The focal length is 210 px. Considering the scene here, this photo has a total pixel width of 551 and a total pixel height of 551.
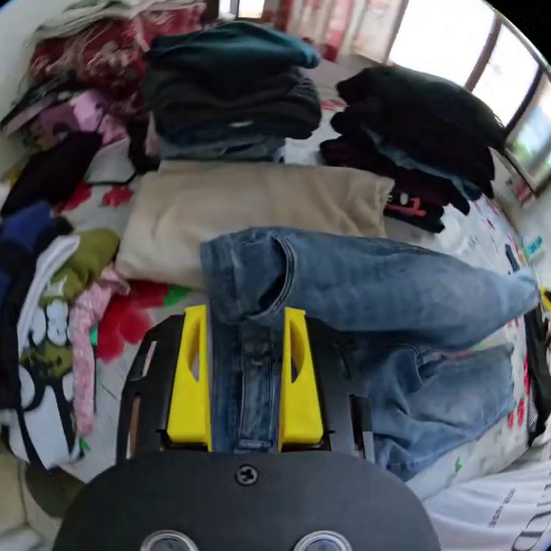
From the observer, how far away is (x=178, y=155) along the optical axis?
1.428ft

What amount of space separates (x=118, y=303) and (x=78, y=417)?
198mm

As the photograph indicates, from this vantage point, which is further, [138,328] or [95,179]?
[95,179]

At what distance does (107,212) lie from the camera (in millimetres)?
391

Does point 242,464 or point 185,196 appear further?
point 185,196

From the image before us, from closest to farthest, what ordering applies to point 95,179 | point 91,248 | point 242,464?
point 242,464, point 91,248, point 95,179

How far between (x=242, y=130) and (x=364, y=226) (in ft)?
1.106

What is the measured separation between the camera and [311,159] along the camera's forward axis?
64.9cm

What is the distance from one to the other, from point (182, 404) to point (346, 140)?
2.166ft

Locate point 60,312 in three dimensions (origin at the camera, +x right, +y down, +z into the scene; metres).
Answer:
(-0.251, 0.033, 0.170)

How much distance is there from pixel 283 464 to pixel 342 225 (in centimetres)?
45.4

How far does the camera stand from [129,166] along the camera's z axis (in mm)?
462

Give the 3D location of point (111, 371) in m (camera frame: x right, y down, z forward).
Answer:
(-0.254, 0.141, 0.247)

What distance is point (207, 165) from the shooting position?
45.3 cm

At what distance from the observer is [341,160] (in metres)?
0.528

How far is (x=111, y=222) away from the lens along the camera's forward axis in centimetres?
38.0

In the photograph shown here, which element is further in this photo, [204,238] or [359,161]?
[359,161]

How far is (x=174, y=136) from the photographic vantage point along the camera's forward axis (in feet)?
1.260

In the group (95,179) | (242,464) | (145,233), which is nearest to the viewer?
(242,464)

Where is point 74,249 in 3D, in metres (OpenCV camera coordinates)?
(-0.251, -0.045, 0.198)

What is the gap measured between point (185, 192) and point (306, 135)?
317 mm

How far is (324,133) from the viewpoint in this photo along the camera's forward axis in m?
0.784

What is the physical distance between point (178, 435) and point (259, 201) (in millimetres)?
411
